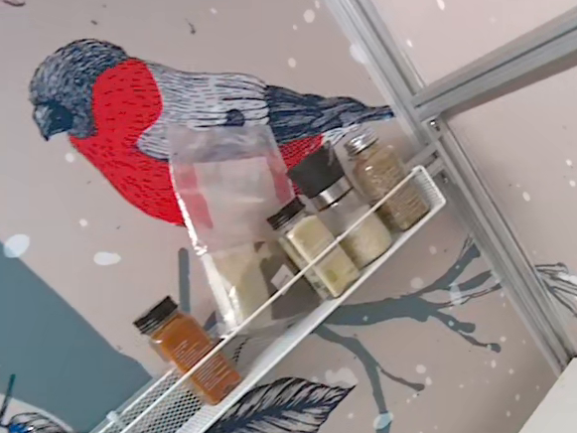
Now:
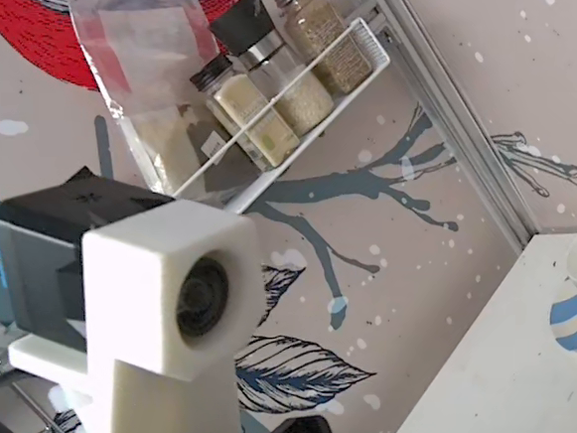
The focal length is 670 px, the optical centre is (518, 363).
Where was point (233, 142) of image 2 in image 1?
[301, 275]
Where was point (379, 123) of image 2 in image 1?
[432, 253]
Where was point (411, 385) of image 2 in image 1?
out of view
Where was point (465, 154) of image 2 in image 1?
[509, 280]
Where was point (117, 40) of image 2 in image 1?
[207, 187]
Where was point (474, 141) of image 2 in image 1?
[518, 269]
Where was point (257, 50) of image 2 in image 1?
[328, 194]
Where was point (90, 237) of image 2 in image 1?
moved
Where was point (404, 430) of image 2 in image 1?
out of view
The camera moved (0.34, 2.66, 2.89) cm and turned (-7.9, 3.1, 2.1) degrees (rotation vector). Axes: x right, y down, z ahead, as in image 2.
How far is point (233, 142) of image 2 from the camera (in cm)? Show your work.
Match in image 1: (301, 275)
Lens distortion: small, but non-square pixels can throw off triangulation
Depth: about 65.6 cm
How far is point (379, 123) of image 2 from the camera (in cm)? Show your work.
Match in image 1: (432, 253)
Lens distortion: small, but non-square pixels can throw off triangulation
Depth: about 88.3 cm
